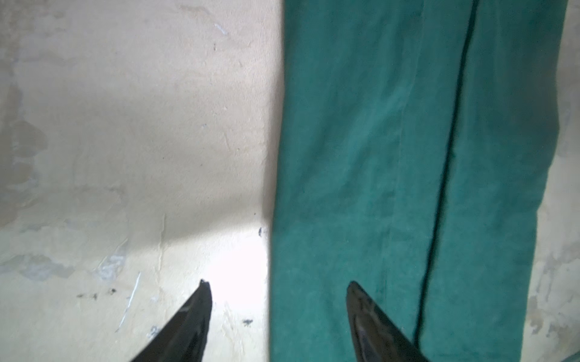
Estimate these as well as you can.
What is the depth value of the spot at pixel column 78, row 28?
Approximately 11.8 centimetres.
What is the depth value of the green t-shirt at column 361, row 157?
Approximately 15.5 centimetres.
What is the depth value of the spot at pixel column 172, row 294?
Approximately 14.1 centimetres.
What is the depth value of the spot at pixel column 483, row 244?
Approximately 18.9 centimetres.
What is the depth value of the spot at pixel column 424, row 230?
Approximately 17.4 centimetres.
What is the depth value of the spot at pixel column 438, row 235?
Approximately 17.6 centimetres.
